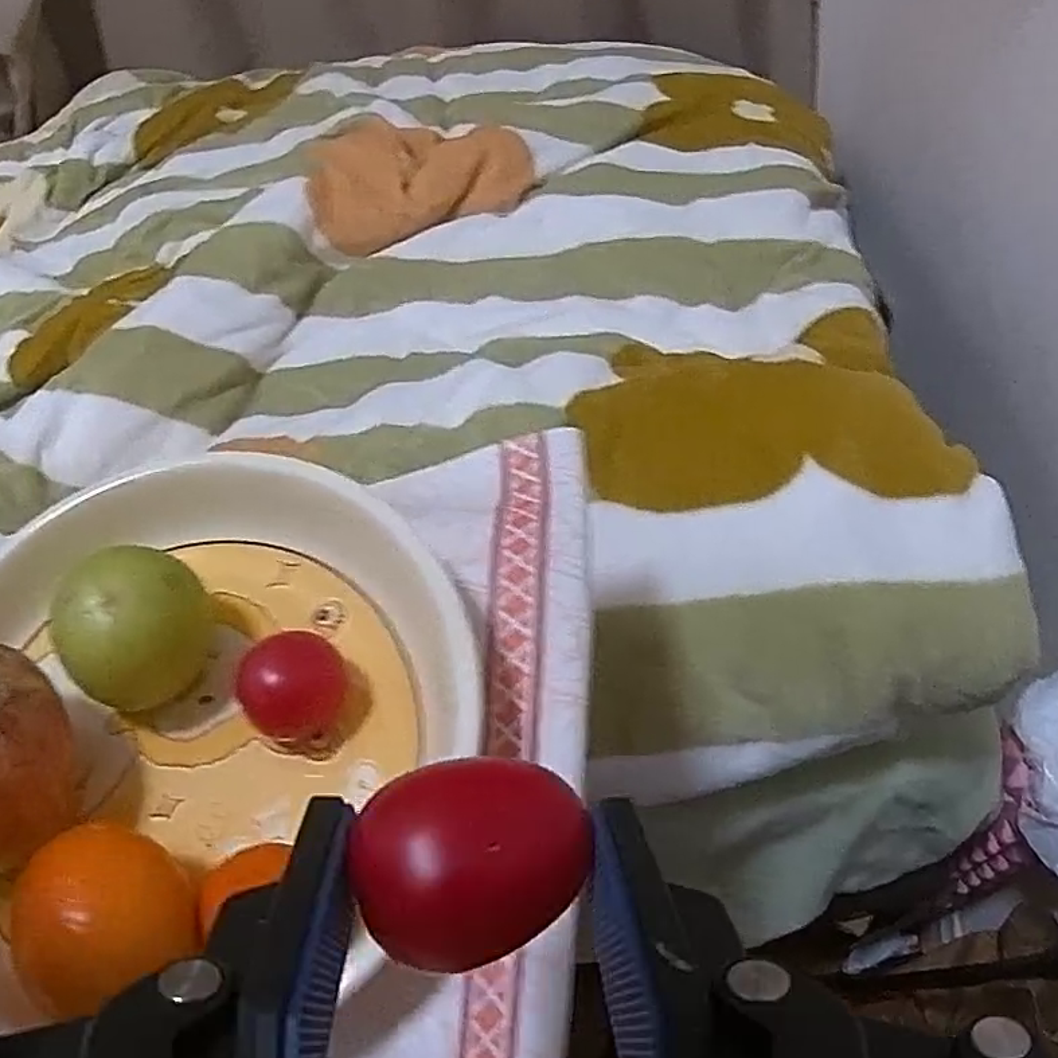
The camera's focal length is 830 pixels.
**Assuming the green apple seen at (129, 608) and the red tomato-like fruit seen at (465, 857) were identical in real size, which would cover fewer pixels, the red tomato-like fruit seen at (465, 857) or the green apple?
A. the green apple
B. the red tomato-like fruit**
A. the green apple

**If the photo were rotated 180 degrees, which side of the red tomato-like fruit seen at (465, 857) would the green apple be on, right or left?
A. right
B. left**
A. right

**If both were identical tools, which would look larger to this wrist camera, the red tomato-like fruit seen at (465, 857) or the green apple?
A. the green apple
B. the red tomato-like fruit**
B. the red tomato-like fruit

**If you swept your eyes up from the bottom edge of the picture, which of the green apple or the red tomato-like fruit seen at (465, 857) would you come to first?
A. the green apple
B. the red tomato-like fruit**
B. the red tomato-like fruit

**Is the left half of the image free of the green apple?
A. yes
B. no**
B. no

